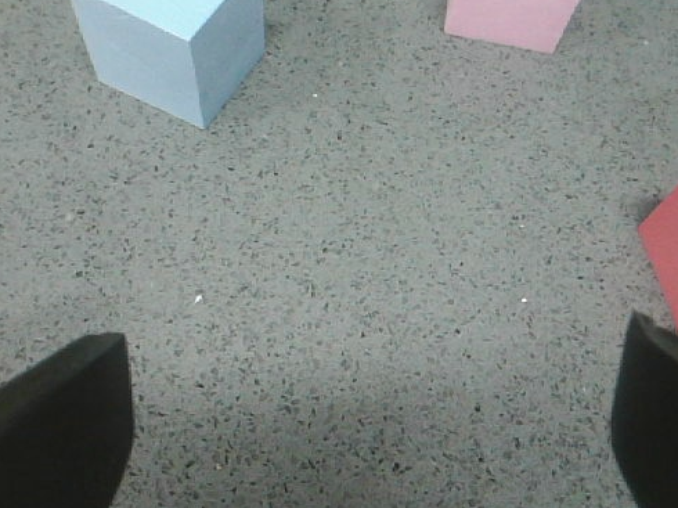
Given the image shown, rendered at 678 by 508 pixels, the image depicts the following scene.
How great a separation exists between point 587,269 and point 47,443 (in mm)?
274

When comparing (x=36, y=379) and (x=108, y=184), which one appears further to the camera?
(x=108, y=184)

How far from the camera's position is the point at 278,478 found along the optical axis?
0.856 feet

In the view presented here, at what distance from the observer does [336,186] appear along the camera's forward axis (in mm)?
321

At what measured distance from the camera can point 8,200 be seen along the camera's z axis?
1.002ft

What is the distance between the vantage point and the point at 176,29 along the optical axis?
0.911ft

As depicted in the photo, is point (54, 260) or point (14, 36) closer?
point (54, 260)

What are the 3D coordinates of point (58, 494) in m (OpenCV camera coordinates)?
(-0.032, 0.027, 0.081)

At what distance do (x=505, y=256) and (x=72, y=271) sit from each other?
0.620 ft

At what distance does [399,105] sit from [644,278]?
145 mm

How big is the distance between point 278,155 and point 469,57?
4.84 inches

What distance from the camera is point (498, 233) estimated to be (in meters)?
0.315

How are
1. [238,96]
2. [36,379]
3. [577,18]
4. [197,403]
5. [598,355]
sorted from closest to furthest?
[36,379] < [197,403] < [598,355] < [238,96] < [577,18]

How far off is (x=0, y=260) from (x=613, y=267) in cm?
26.9

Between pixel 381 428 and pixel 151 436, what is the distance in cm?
8.7

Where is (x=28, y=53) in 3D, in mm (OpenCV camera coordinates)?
(-154, -100, 343)

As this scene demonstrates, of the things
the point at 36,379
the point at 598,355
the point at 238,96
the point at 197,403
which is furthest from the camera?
the point at 238,96

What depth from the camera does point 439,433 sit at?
272 mm

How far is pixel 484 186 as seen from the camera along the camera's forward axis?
32.7 cm

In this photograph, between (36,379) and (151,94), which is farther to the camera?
(151,94)

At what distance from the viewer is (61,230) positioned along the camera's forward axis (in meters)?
0.301

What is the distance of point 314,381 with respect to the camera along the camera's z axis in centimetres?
27.8

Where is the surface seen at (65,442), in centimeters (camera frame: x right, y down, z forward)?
(-3.1, 2.2, 8.2)
